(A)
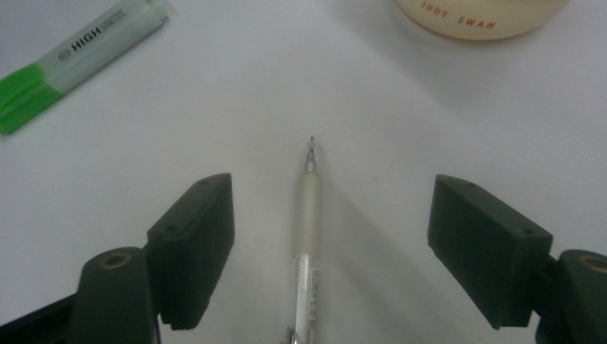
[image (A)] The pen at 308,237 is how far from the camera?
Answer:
I'd estimate 5.8 in.
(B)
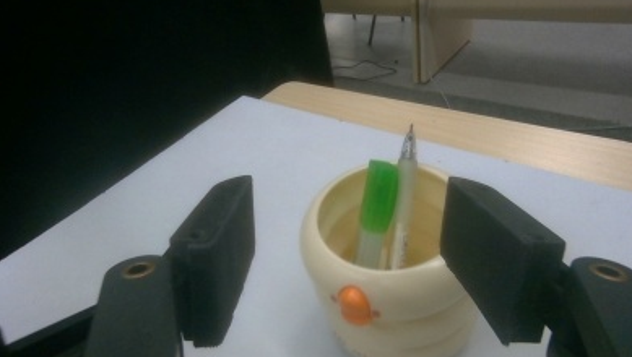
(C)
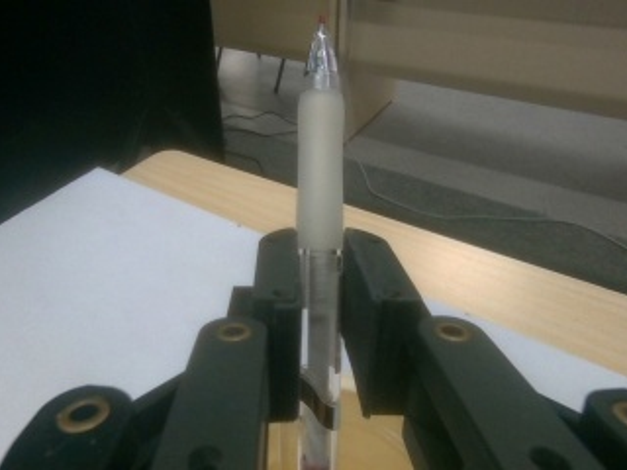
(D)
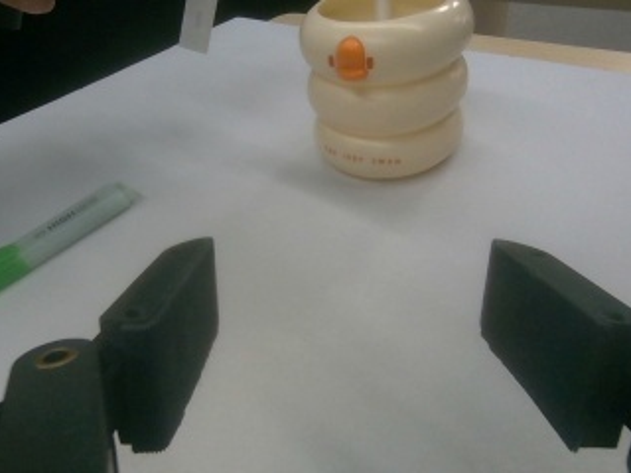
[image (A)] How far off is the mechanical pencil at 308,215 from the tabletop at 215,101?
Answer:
They're about 3.4 in apart.
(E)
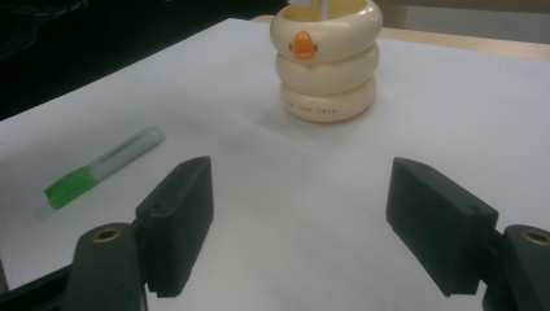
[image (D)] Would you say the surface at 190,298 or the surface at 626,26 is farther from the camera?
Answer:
The surface at 626,26 is the farther one.
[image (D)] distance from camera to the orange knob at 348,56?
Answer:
9.0 in from the camera.
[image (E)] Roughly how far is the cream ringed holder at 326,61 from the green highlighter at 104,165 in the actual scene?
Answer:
That's roughly 9.3 in.
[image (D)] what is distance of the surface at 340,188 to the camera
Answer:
It's about 11.4 in away.
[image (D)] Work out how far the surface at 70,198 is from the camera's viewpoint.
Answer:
I'd say 12.8 in.
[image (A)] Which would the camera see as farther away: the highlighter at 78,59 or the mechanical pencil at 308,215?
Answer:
That's the highlighter.
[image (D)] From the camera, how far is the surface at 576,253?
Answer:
The surface at 576,253 sits about 8.7 in away.
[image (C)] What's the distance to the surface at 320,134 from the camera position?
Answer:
The camera is 3.4 in from the surface at 320,134.
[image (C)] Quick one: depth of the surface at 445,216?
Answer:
The camera is 59.1 in from the surface at 445,216.
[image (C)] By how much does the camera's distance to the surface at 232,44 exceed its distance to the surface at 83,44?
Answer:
The surface at 232,44 sits 50.9 in further back.
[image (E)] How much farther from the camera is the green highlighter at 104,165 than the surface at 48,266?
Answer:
2.6 in, approximately.
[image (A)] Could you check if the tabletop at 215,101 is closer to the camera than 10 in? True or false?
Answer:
true
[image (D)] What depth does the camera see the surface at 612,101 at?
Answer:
The camera is 12.7 in from the surface at 612,101.
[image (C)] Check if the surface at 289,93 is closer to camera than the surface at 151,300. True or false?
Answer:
false
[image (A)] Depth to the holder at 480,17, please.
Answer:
6.0 in from the camera.
